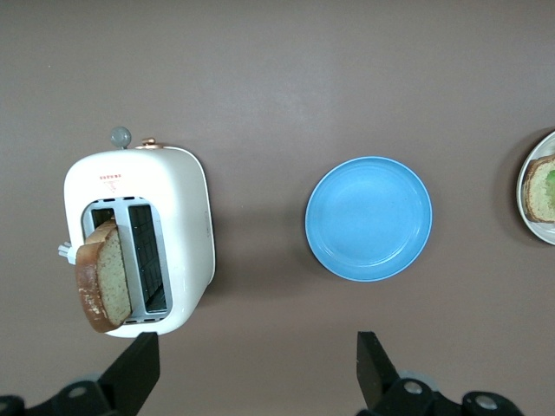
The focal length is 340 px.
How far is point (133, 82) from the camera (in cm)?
49.8
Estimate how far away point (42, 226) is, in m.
0.53
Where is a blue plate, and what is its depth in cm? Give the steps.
Pixel: (368, 210)
Edges: (305, 219), (431, 219)
Size in the image = 431 - 305 = 126 px
Physical size ~ 19.7 cm
Distance from the camera = focal length * physical size / size in the image = 340 * 19.7 / 126 = 53.2 cm
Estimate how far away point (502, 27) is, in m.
0.50
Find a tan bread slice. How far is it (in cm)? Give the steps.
Pixel: (99, 264)
Edges: (93, 232), (110, 329)
Size in the image = sqrt((110 - 93)**2 + (329 - 232)**2) = 98 px
Physical size ~ 10.2 cm
Distance from the camera = focal length * physical size / size in the image = 340 * 10.2 / 98 = 35.4 cm
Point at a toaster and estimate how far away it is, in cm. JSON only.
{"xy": [149, 186], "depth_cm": 36.6}
